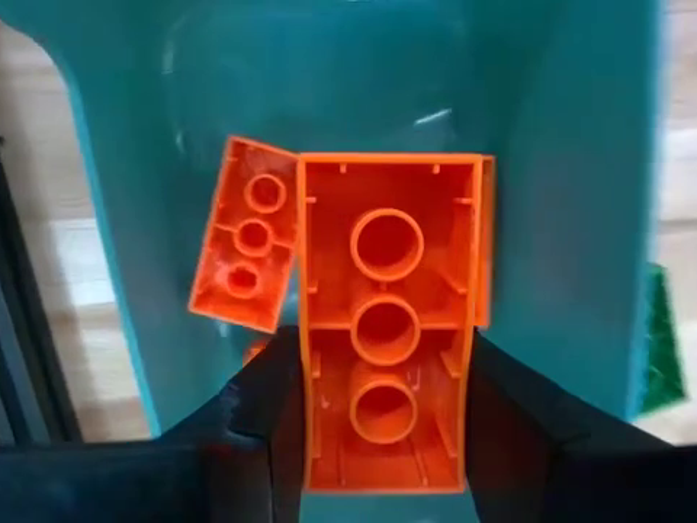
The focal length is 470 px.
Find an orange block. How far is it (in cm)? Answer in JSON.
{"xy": [388, 209], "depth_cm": 7.7}
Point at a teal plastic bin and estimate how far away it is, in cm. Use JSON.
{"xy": [511, 79], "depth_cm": 15.7}
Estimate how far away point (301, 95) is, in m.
0.173
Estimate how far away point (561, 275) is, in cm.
15.0
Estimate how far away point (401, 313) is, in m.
0.086
